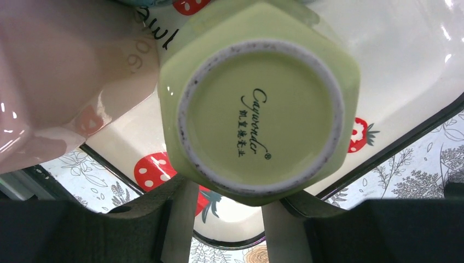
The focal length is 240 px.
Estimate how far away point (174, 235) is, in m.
0.077
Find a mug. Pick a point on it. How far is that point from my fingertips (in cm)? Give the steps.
Where the fingertips would meet: at (229, 163), depth ~ 14.9 cm
Mug: at (260, 78), depth ~ 7.5 cm
Ahead = object depth - fingertip depth = 7.5 - 14.9 = -7.4 cm
Right of the fingertips ~ 1.1 cm
Down from the fingertips ~ -3.6 cm
Straight-line distance = sqrt(ahead**2 + right**2 + down**2) = sqrt((-7.4)**2 + 1.1**2 + (-3.6)**2) = 8.3 cm
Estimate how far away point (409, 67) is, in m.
0.168
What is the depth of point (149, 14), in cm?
15.6
